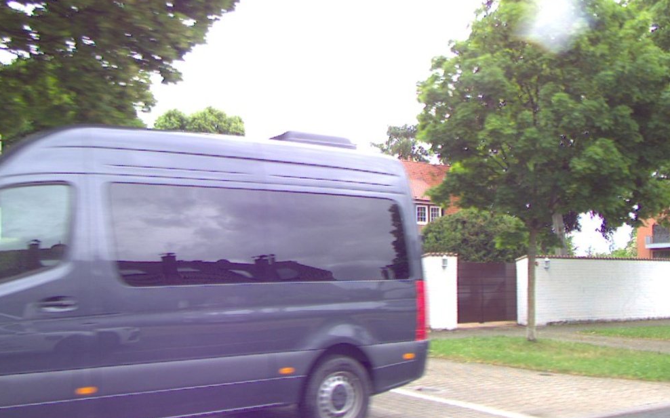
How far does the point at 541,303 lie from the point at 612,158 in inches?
381

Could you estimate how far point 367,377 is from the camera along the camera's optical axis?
20.7 ft

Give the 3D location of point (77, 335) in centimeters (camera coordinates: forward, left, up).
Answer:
(463, 187, -88)

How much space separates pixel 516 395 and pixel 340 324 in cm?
315

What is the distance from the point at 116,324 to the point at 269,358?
138 cm

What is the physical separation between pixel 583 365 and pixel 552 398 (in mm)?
3234

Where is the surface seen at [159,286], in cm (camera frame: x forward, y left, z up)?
(510, 139, -58)

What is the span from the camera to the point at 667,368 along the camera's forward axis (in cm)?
1048

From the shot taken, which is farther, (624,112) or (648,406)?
(624,112)

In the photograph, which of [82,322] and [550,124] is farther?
[550,124]

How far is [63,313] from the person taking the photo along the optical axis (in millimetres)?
4574

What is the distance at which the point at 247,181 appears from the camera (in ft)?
19.0

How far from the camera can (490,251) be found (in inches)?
913

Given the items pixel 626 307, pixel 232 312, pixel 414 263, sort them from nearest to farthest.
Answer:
pixel 232 312, pixel 414 263, pixel 626 307

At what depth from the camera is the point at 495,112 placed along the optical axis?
12768 millimetres

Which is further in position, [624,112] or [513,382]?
[624,112]

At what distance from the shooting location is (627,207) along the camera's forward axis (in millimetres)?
14308

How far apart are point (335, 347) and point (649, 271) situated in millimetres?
22099

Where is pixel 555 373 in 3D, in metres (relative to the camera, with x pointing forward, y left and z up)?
(10.00, -3.15, -2.31)

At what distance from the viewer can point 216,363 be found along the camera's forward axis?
17.0 ft

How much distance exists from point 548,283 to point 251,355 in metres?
17.7

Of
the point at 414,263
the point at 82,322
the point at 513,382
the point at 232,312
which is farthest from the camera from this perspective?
the point at 513,382

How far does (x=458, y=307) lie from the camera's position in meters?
20.0
